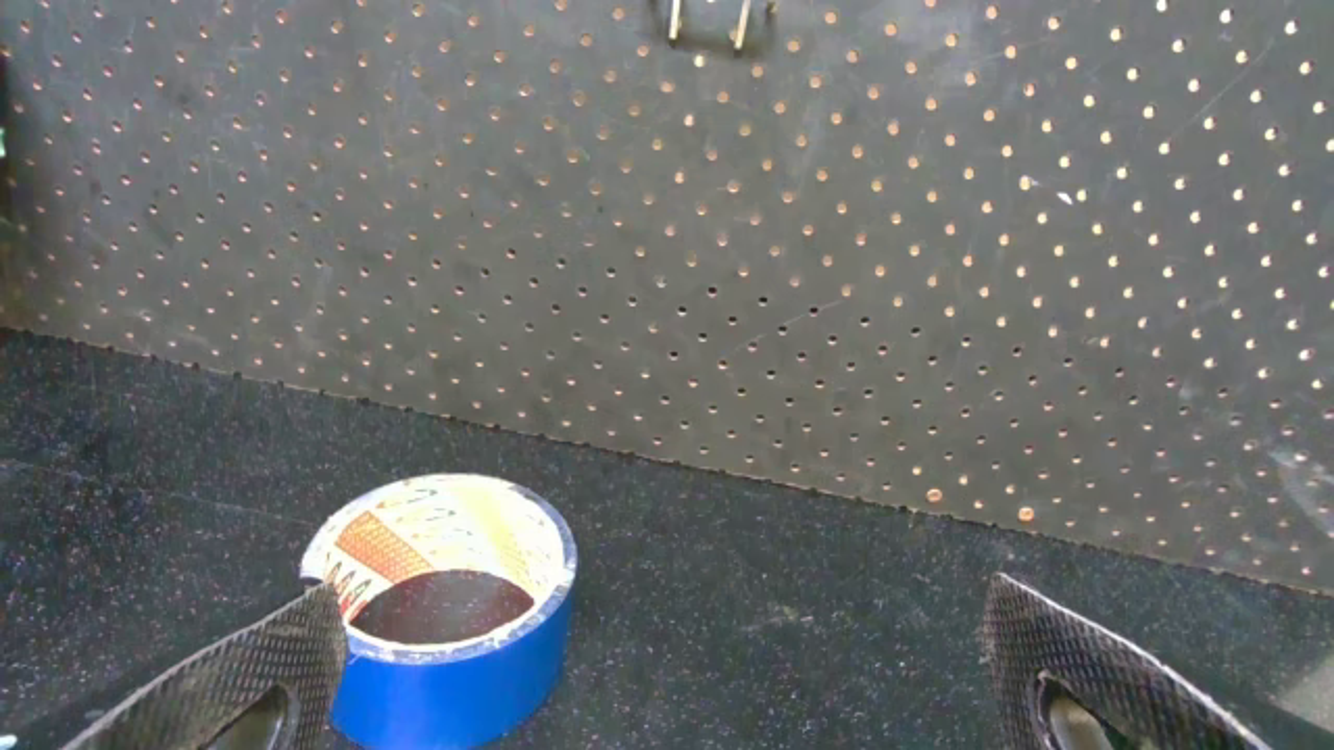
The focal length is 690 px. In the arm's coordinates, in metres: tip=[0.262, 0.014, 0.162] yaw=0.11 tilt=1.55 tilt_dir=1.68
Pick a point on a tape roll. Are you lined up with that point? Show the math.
Tape roll: pixel (428, 694)
Spot straight below the gripper: below the picture
Offset right in the picture ~ -0.055 m
Offset up in the picture ~ 0.062 m
Picture right, in the arm's axes = (cos(yaw), sin(yaw)) = (cos(0.11), sin(0.11)) = (0.994, 0.110)
Picture up, in the arm's axes = (-sin(yaw), cos(yaw)) = (-0.110, 0.994)
Move = offset right * picture right + offset up * picture up = -0.055 * (0.994, 0.110) + 0.062 * (-0.110, 0.994) = (-0.061, 0.056) m
Goal = tip + move = (0.262, 0.014) + (-0.061, 0.056) = (0.201, 0.070) m
Length of the move = sqrt((-0.061)**2 + 0.056**2) = 0.083 m
Lined up (within 0.02 m)? 0.083 >= 0.02, so no
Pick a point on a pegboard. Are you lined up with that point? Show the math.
Pegboard: pixel (897, 259)
Spot straight below the gripper: below the picture
Offset right in the picture ~ 0.110 m
Offset up in the picture ~ 0.240 m
Picture right, in the arm's axes = (cos(yaw), sin(yaw)) = (cos(0.11), sin(0.11)) = (0.994, 0.110)
Picture up, in the arm's axes = (-sin(yaw), cos(yaw)) = (-0.110, 0.994)
Move = offset right * picture right + offset up * picture up = 0.110 * (0.994, 0.110) + 0.240 * (-0.110, 0.994) = (0.083, 0.251) m
Goal = tip + move = (0.262, 0.014) + (0.083, 0.251) = (0.345, 0.265) m
Length of the move = sqrt(0.083**2 + 0.251**2) = 0.264 m
Lined up (within 0.02 m)? 0.264 >= 0.02, so no
